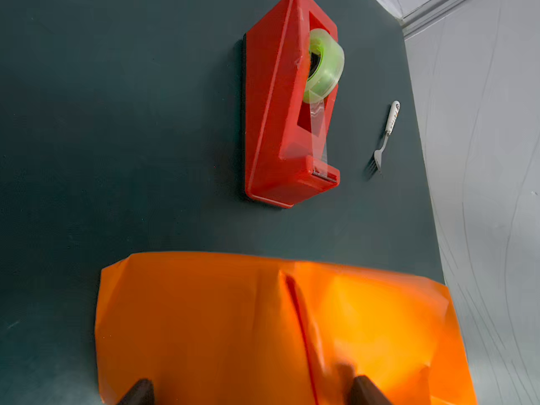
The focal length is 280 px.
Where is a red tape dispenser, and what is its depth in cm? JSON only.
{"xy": [294, 52], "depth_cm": 22.0}
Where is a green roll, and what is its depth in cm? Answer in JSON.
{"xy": [325, 49], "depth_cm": 21.6}
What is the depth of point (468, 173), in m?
0.577
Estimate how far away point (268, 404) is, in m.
0.075
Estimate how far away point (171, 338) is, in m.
0.106
